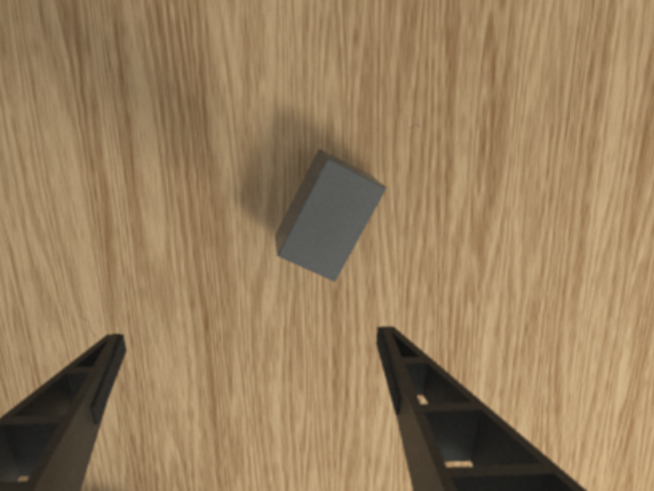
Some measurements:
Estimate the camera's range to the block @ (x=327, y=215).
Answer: about 212 mm
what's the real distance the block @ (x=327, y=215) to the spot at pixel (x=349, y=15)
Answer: about 84 mm
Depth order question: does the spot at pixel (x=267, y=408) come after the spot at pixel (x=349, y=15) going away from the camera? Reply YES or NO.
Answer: YES
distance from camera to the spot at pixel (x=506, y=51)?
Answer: about 230 mm
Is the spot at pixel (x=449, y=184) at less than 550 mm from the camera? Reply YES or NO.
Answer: YES
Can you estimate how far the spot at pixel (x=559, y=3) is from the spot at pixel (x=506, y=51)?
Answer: about 28 mm
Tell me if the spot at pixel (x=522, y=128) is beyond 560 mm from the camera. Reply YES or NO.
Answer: NO
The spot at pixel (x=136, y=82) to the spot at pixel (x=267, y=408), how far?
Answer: about 168 mm
